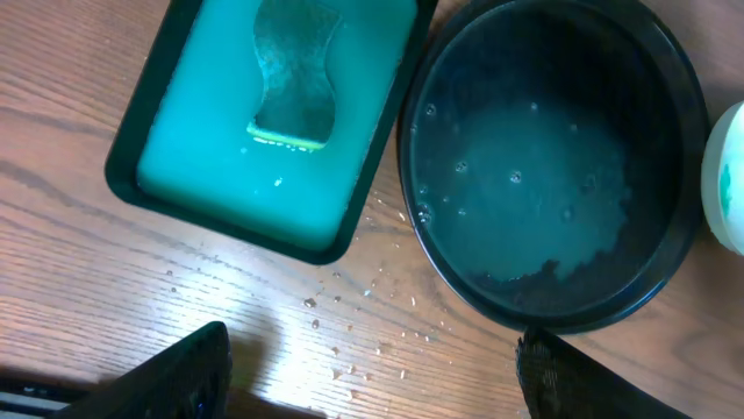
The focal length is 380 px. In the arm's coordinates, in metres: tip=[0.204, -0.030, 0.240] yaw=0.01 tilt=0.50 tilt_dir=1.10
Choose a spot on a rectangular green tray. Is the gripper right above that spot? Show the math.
Rectangular green tray: at (130, 140)
Where the gripper would land: (303, 243)
Gap right in the image ≈ -0.131 m
Gap up in the image ≈ 0.082 m
Image right, in the arm's axes = (cos(yaw), sin(yaw)) = (cos(0.01), sin(0.01)) = (1.000, 0.010)
Image up, in the arm's axes = (-sin(yaw), cos(yaw)) = (-0.010, 1.000)
Move = gap right × image right + gap up × image up = -0.131 × (1.000, 0.010) + 0.082 × (-0.010, 1.000) = (-0.132, 0.081) m
Target = tip + move = (0.204, -0.030) + (-0.132, 0.081) = (0.072, 0.051) m
Distance to move = √((-0.132)² + 0.081²) = 0.155 m
Lined up (within 0.02 m)? 0.155 ≥ 0.02, so no
